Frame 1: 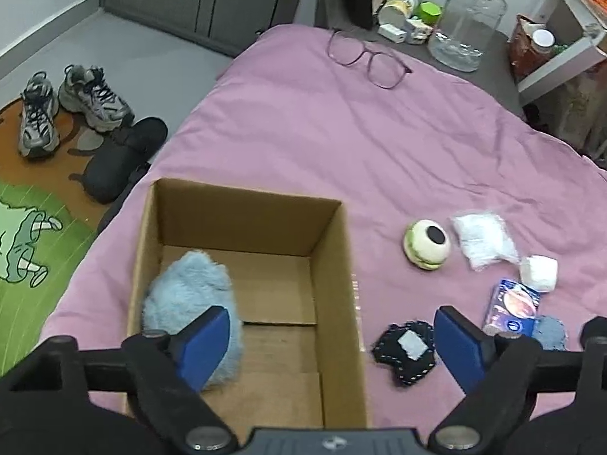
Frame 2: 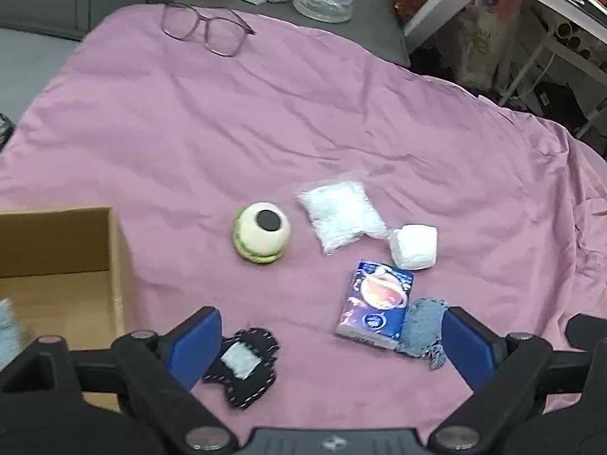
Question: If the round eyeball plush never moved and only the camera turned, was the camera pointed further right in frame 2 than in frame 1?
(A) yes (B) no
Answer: (A)

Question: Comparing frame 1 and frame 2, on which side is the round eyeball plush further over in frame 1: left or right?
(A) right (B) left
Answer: (A)

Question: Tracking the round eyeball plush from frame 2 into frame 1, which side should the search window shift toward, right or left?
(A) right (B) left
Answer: (A)

